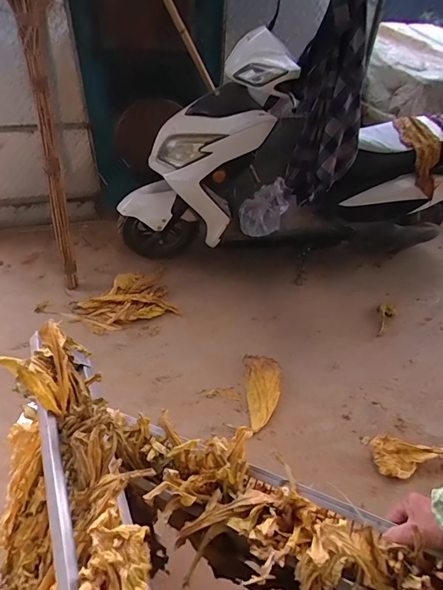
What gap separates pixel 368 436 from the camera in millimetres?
1412

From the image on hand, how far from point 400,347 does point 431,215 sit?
79.6 centimetres

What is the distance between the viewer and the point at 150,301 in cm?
182.5

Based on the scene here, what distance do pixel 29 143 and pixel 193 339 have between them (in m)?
1.33

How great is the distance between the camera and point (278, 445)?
1365 mm

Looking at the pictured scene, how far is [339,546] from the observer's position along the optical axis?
0.46 m

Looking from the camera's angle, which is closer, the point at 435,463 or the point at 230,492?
the point at 230,492

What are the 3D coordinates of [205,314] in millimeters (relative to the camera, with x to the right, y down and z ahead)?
(-76, 94, 1830)

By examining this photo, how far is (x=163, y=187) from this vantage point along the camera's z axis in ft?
5.84

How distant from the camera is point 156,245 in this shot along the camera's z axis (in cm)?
201.9

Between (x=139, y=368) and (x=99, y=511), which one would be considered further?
(x=139, y=368)

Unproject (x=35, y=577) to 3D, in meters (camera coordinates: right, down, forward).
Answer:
(-0.275, 0.417, 0.569)

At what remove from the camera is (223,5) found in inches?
82.61

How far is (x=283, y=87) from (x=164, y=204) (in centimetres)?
72.5

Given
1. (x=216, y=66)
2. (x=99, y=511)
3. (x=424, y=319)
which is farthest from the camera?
(x=216, y=66)

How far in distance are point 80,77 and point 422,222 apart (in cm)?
196.3

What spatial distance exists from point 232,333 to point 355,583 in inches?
51.79

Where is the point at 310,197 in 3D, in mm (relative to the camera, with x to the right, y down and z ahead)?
(335, -369, 1455)

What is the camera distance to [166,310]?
1818mm

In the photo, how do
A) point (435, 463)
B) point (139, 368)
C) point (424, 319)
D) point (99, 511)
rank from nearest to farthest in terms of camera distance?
point (99, 511)
point (435, 463)
point (139, 368)
point (424, 319)

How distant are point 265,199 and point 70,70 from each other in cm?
120.4

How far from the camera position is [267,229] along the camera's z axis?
74.79 inches

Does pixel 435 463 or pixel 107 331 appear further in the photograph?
pixel 107 331
